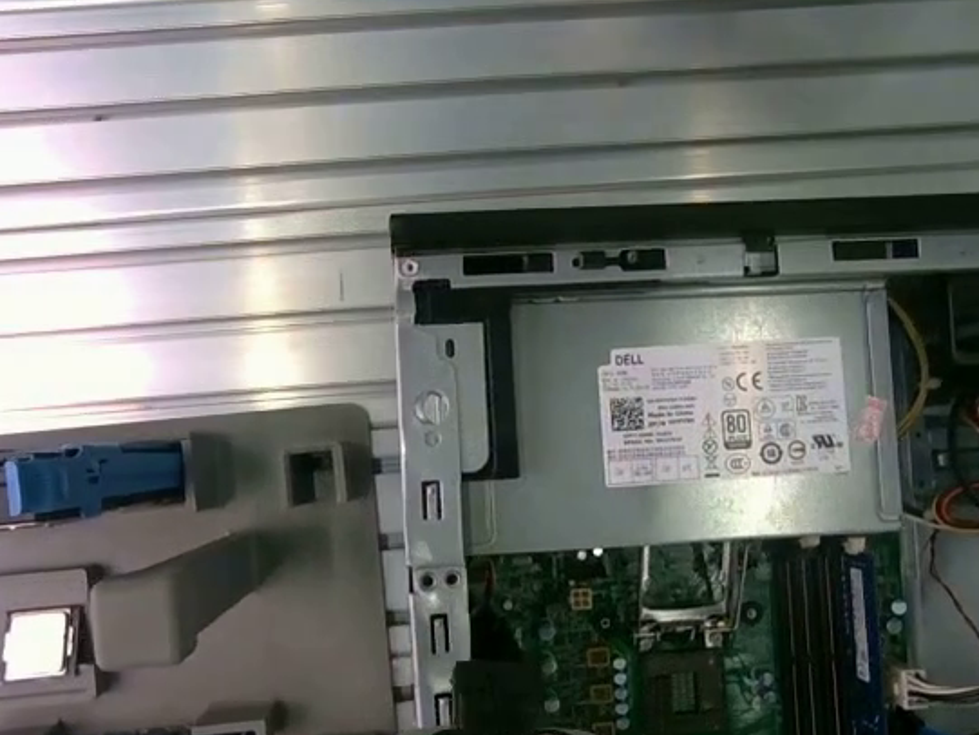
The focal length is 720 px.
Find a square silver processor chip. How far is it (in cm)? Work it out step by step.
Location: (40, 636)
Opposite edges: (3, 647), (74, 642)
Apparent span = √((74 − 3)² + (647 − 642)²) = 71 px
Real span ≈ 3.5 cm
Depth = focal length × real span / apparent span = 720 × 3.5 / 71 = 35.5 cm
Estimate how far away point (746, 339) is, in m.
0.223
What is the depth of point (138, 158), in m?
0.384
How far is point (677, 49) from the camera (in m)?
0.394
